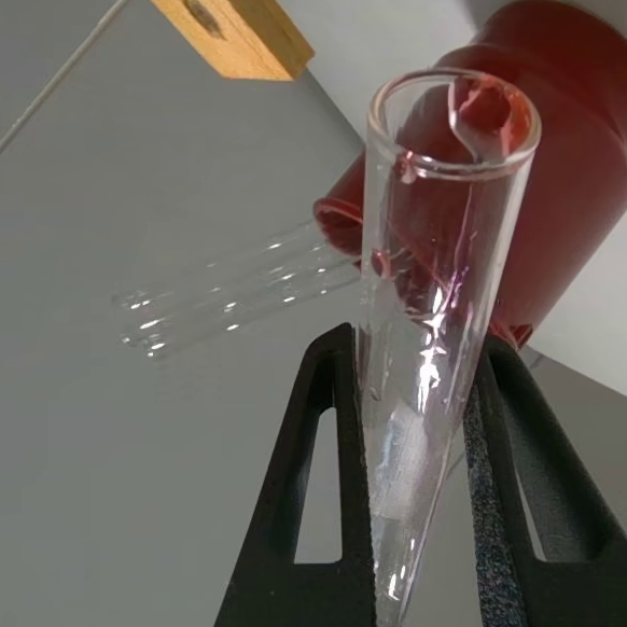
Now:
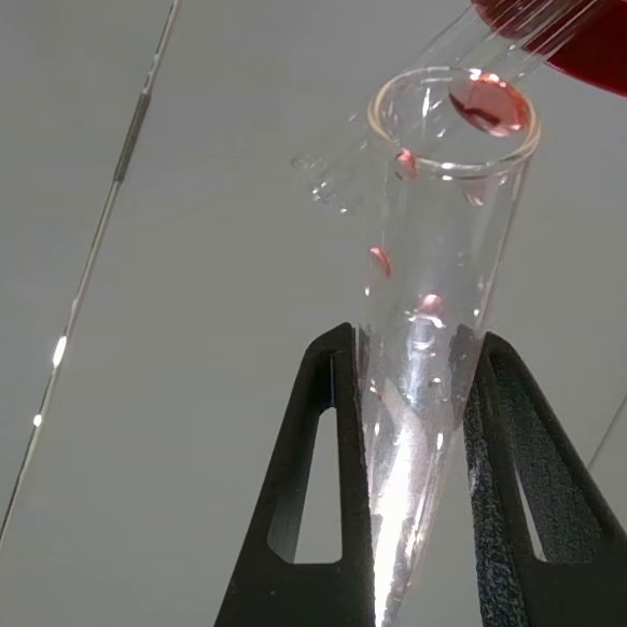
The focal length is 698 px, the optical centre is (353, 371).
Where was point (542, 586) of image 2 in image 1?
on the gripper
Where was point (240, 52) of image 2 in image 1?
[99, 160]
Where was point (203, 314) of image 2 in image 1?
out of view
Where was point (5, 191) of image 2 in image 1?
out of view
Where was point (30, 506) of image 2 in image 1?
out of view
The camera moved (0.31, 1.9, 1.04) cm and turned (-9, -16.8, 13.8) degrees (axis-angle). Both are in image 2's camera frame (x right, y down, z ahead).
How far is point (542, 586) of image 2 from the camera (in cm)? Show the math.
In image 1: it moves with the camera, so can't triangulate
Depth by eye ≈ 7.7 cm
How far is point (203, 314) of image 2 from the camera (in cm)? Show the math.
In image 1: out of view, so can't triangulate
Depth by eye ≈ 39.7 cm
